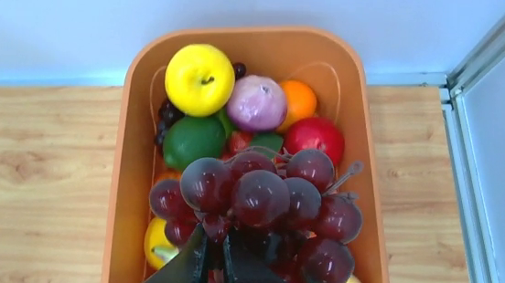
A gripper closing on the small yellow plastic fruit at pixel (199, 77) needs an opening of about 7 cm.
